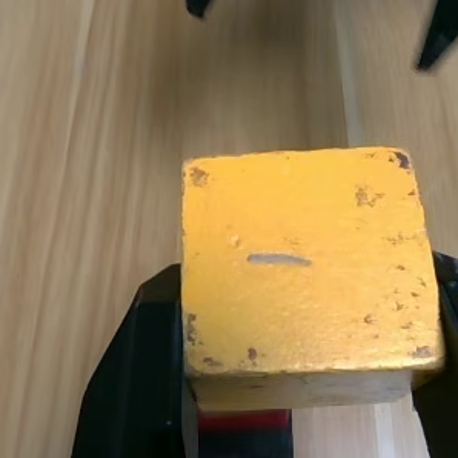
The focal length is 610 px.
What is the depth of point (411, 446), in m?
0.234
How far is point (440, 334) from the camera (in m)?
0.098
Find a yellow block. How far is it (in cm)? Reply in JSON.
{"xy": [311, 294], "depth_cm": 10.3}
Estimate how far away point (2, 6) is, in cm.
35.3
